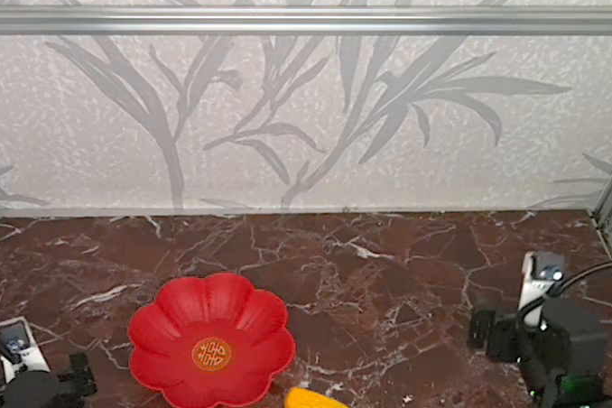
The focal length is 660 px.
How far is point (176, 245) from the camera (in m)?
1.20
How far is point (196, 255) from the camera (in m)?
1.18
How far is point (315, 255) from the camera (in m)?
1.18
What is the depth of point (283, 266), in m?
1.17
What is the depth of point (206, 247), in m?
1.19
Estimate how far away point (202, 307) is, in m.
1.08
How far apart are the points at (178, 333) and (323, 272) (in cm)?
27.7
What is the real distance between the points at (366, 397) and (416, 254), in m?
0.31
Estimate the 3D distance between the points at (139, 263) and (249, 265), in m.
0.19
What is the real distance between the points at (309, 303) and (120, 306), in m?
0.32
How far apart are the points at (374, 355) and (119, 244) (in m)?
0.50
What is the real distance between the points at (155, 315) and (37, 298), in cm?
22.1
